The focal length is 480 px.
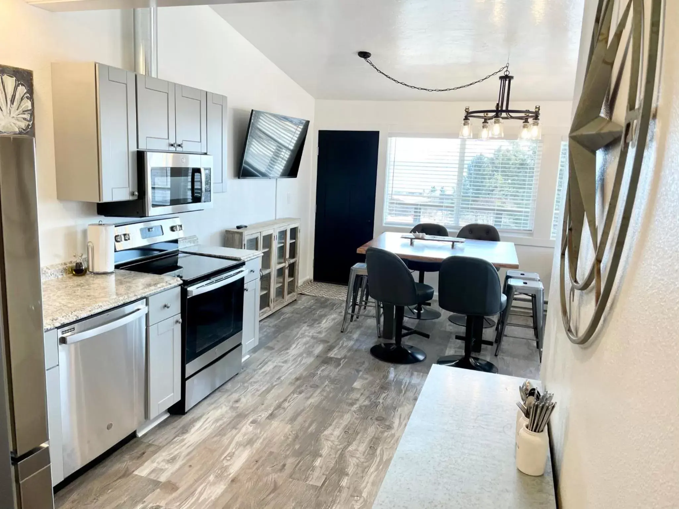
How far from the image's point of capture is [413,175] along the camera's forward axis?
6.12 metres

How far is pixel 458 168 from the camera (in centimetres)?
591

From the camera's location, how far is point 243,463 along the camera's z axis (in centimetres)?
263

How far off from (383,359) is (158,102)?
263 cm

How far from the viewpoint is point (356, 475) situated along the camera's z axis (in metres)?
2.56

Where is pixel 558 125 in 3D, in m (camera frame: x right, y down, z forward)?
(2.47, -1.46, 5.44)

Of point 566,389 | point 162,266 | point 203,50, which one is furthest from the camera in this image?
point 203,50

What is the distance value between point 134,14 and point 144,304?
190cm

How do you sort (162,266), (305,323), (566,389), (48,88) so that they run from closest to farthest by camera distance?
(566,389) < (48,88) < (162,266) < (305,323)

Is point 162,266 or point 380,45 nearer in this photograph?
point 162,266

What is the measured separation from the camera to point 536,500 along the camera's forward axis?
120 cm

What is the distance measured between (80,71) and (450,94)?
4.05 meters

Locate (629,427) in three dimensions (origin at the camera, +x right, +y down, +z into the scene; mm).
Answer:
(418, 250, 696)

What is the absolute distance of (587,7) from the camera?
1.70 meters

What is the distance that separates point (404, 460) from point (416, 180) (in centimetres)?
507

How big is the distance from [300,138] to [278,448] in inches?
142

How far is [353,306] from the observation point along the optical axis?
4.85m

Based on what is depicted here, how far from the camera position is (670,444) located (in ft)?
1.79

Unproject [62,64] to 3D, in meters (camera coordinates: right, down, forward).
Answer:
(-1.49, -1.02, 2.59)

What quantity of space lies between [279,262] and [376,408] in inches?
94.6

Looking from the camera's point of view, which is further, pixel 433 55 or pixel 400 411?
pixel 433 55

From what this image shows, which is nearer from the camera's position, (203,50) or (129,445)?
(129,445)

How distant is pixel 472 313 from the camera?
363 centimetres
